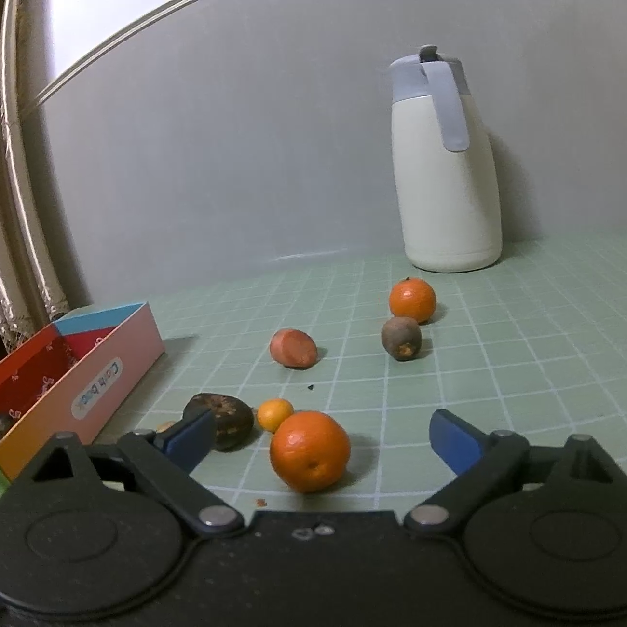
From the viewpoint of someone facing the lens, which side is the dark fruit at 233,416 on when compared to the brown fruit at 402,336, right or left? -> Right.
With left and right reversed by mistake, which of the dark fruit at 233,416 or the brown fruit at 402,336 would be picked as 'the one on the left'? -> The brown fruit.
Sorting by position in the frame with the lowest in the image listed first, which of the small orange fruit at 308,447 or the brown fruit at 402,336 comes first? -> The small orange fruit.
Advising a photographer using on-camera flash on two matching objects: which risks being overexposed, the brown fruit at 402,336 or the small orange fruit at 308,447? -> The small orange fruit.
